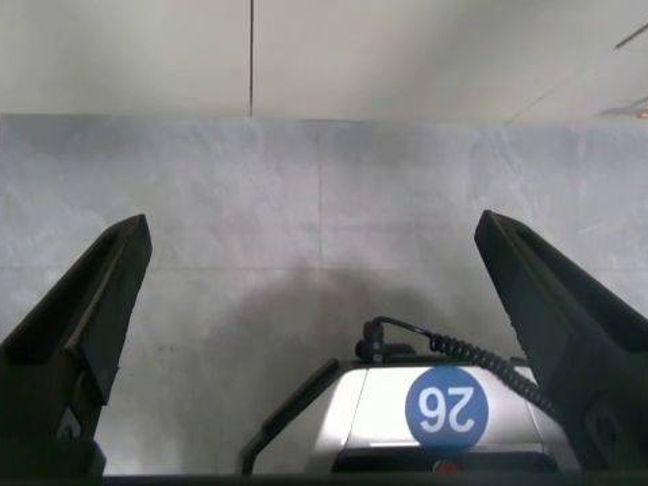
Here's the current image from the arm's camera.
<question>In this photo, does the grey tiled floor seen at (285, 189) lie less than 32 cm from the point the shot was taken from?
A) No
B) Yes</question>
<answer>A) No</answer>
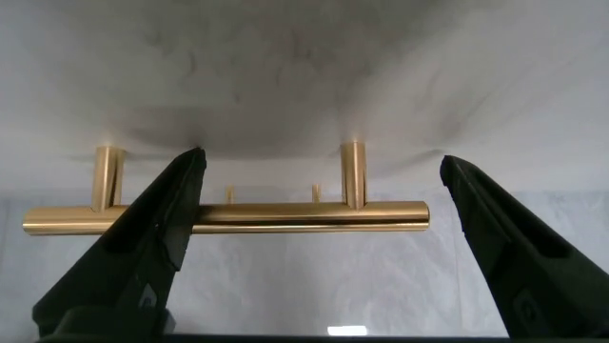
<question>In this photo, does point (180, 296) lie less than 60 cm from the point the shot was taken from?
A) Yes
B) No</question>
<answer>A) Yes</answer>
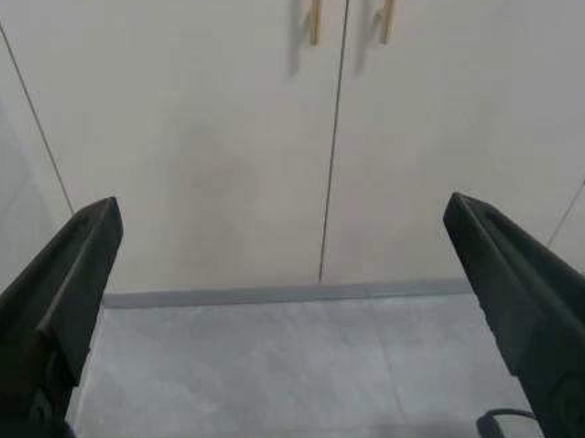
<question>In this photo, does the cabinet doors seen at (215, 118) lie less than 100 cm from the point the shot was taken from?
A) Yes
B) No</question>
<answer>A) Yes</answer>
